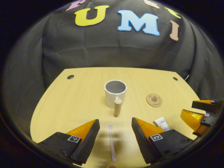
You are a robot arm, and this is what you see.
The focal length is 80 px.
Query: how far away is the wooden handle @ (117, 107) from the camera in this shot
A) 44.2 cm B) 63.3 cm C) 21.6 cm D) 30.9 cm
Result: C) 21.6 cm
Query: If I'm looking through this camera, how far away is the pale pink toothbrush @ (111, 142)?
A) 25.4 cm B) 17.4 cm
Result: B) 17.4 cm
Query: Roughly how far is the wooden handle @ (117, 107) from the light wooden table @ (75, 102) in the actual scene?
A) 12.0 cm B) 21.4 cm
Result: B) 21.4 cm
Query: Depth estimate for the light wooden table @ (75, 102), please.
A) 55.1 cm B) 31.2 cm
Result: B) 31.2 cm
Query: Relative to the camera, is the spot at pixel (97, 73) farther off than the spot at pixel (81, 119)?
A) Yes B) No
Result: A) Yes
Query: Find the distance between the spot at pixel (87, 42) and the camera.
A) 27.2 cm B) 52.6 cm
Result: B) 52.6 cm
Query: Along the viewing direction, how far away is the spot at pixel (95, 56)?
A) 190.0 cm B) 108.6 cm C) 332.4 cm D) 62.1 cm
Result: D) 62.1 cm
